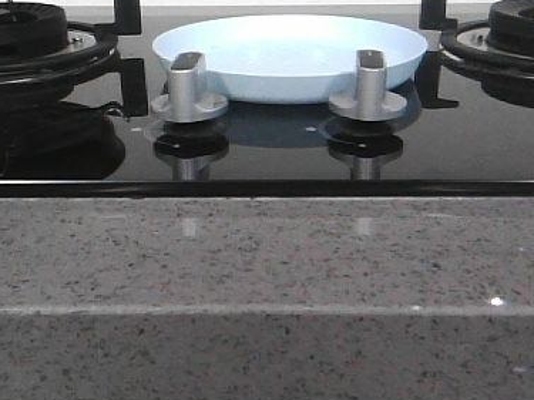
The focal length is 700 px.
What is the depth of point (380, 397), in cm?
24.6
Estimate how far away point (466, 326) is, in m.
0.234
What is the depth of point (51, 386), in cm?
24.8
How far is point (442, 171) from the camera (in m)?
0.852
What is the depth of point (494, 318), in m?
0.235
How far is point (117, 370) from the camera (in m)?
0.244
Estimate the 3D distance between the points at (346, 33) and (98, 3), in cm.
36.9
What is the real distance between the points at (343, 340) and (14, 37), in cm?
35.6
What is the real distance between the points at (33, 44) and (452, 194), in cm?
32.4
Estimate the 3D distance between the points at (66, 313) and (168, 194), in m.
0.093
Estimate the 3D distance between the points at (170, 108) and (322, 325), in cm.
16.1
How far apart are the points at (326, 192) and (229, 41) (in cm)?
26.5
